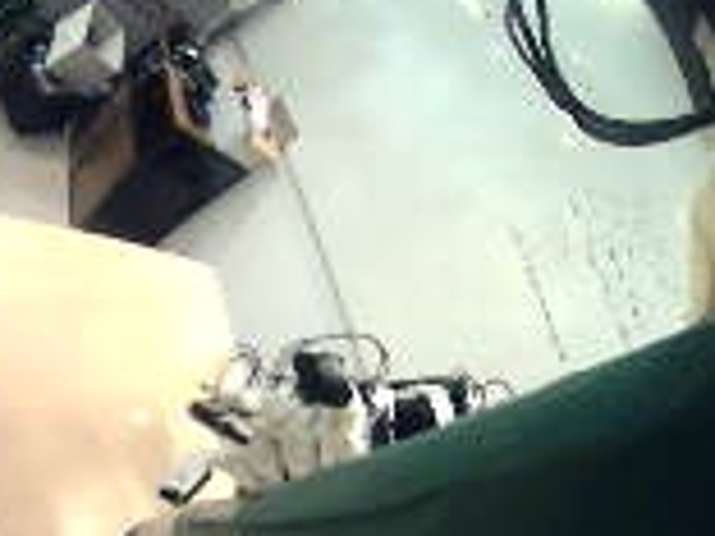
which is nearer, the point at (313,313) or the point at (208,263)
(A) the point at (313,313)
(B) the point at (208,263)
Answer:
A
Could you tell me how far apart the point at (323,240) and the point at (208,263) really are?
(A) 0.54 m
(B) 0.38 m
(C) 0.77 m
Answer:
A
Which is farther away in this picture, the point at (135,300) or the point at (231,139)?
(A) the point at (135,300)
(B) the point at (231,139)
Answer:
B
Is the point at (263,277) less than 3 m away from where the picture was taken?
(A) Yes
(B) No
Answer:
A
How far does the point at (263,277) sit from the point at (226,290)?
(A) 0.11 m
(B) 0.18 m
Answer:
B
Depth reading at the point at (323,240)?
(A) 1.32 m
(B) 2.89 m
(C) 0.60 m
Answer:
A
